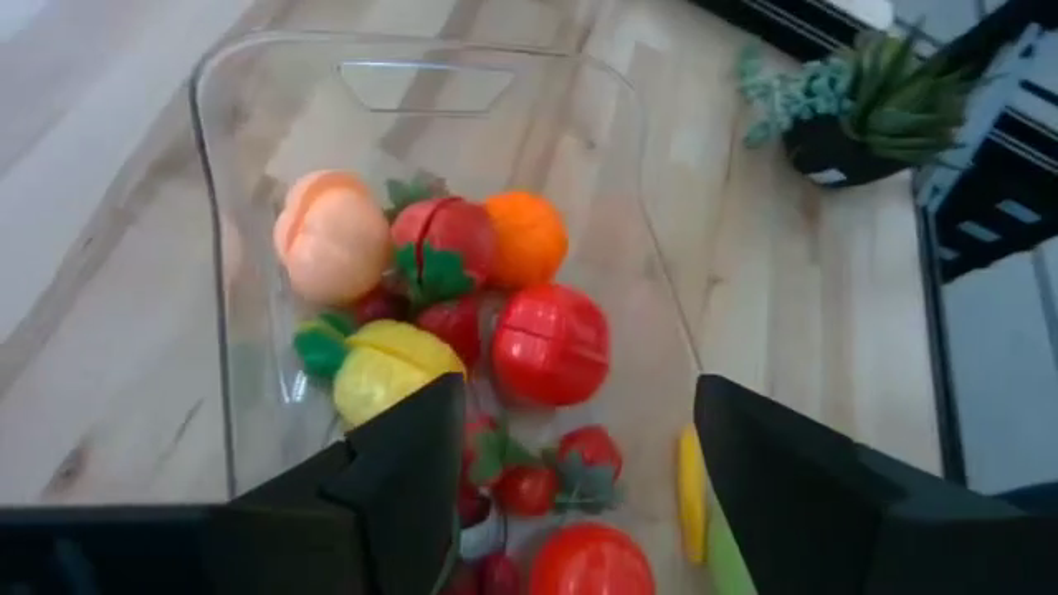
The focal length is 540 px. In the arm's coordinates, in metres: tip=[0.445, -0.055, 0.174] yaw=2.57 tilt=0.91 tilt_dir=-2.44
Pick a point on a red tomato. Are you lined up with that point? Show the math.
Red tomato: at (549, 344)
Going straight down, the gripper lands at: (433, 507)
Gap right in the picture ≈ 0.033 m
Gap up in the picture ≈ 0.058 m
Picture right, in the arm's axes = (cos(yaw), sin(yaw)) = (cos(2.57), sin(2.57)) = (-0.841, 0.541)
Picture up, in the arm's axes = (-sin(yaw), cos(yaw)) = (-0.541, -0.841)
Move = gap right * picture right + gap up * picture up = 0.033 * (-0.841, 0.541) + 0.058 * (-0.541, -0.841) = (-0.059, -0.031) m
New position = tip + move = (0.445, -0.055) + (-0.059, -0.031) = (0.386, -0.086) m
Length of the move = sqrt((-0.059)^2 + (-0.031)^2) = 0.067 m
Lined up (within 0.02 m)? 0.067 >= 0.02, so no
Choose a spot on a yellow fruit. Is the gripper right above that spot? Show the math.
Yellow fruit: at (389, 367)
Going straight down, the gripper lands at: (433, 507)
Gap right in the picture ≈ -0.031 m
Gap up in the picture ≈ 0.043 m
Picture right, in the arm's axes = (cos(yaw), sin(yaw)) = (cos(2.57), sin(2.57)) = (-0.841, 0.541)
Picture up, in the arm's axes = (-sin(yaw), cos(yaw)) = (-0.541, -0.841)
Move = gap right * picture right + gap up * picture up = -0.031 * (-0.841, 0.541) + 0.043 * (-0.541, -0.841) = (0.003, -0.053) m
New position = tip + move = (0.445, -0.055) + (0.003, -0.053) = (0.448, -0.108) m
Length of the move = sqrt(0.003^2 + (-0.053)^2) = 0.053 m
Lined up (within 0.02 m)? 0.053 >= 0.02, so no
